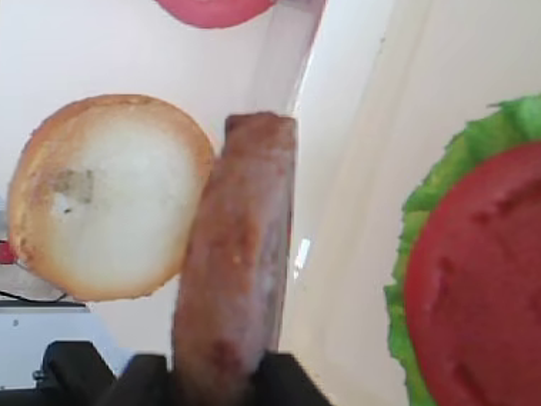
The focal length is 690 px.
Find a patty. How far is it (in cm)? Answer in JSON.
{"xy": [237, 265], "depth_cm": 11.0}
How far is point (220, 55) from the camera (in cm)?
34.6
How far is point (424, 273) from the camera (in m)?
0.196
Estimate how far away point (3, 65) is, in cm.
63.9
